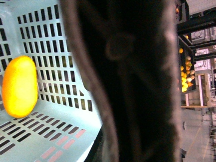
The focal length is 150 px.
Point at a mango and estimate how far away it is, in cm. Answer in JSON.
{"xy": [19, 86], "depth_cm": 26.9}
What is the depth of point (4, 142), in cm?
25.2
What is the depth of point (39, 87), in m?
0.321
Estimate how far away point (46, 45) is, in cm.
28.2
